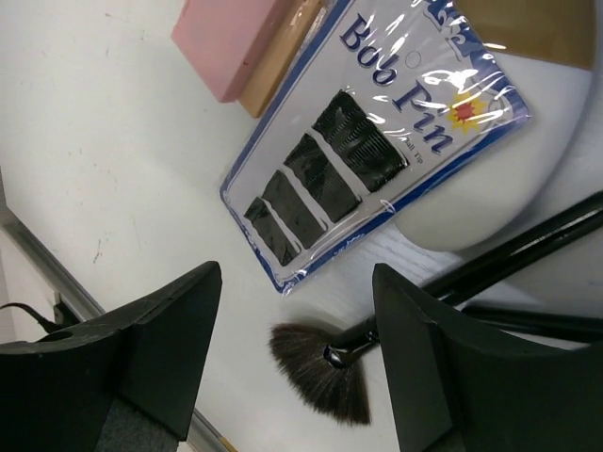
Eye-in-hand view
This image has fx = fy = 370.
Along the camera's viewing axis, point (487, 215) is one hundred thirty-two millimetres out.
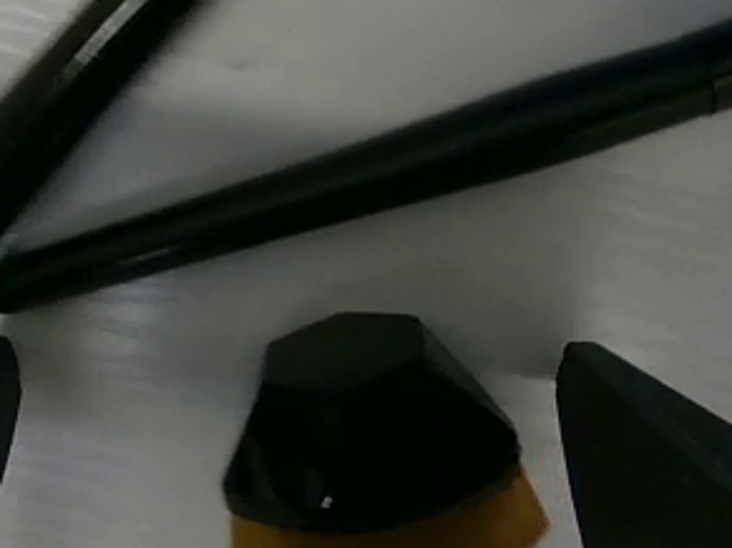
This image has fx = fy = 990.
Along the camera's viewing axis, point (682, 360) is one hundred fifty-six millimetres out.
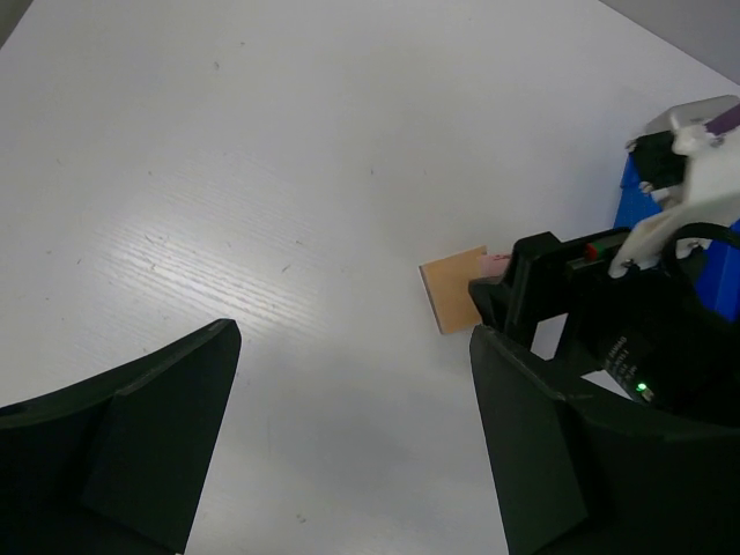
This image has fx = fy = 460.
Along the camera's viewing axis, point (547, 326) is four hundred twenty-nine millimetres out.
